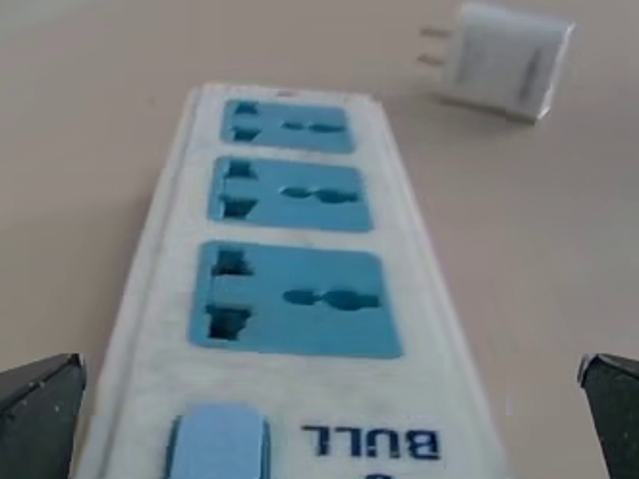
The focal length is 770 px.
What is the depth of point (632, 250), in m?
0.22
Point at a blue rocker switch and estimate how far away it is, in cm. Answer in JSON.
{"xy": [213, 468], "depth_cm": 8.8}
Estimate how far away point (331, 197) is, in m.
0.17
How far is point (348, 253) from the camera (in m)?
0.14
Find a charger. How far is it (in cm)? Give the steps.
Position in the image: (504, 58)
Endpoints: (444, 42), (559, 75)
Span in pixels = sqrt((559 - 444)^2 + (75 - 42)^2) = 120 px
Actual span ≈ 4.8 cm
Distance = focal length * actual span / span in pixels = 770 * 4.8 / 120 = 30.8 cm
